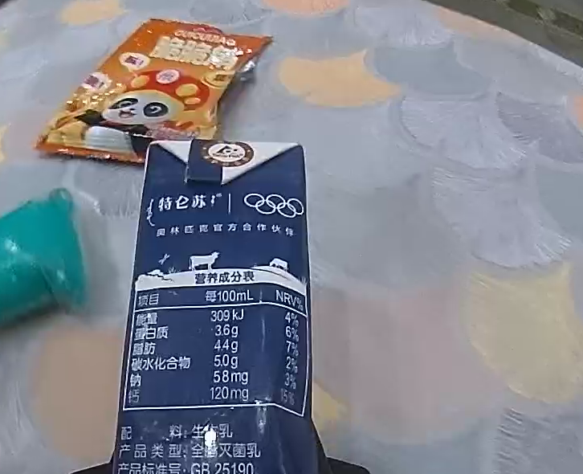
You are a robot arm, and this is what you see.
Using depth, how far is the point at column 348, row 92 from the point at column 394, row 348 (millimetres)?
roughly 124mm

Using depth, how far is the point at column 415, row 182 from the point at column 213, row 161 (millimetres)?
roughly 97mm

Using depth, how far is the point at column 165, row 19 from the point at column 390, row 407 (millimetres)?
roughly 237mm

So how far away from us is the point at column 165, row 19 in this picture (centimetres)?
It's about 26.1cm away.

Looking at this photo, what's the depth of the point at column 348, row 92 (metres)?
The point at column 348, row 92 sits about 0.219m away.

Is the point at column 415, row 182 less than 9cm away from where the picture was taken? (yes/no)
No

